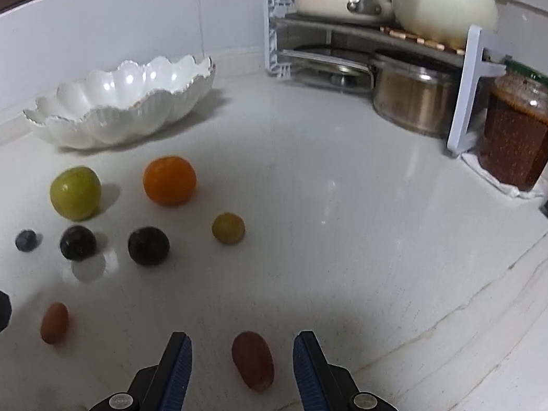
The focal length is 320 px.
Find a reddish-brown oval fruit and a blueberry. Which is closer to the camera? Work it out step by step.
Reddish-brown oval fruit: at (251, 352), depth ≈ 15.6 cm
Blueberry: at (149, 246), depth ≈ 20.8 cm
Depths: 15.6 < 20.8
Closer: reddish-brown oval fruit
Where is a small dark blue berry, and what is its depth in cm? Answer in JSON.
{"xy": [79, 244], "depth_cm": 21.7}
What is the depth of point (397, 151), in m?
0.33
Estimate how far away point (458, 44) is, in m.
0.27
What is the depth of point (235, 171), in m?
0.30
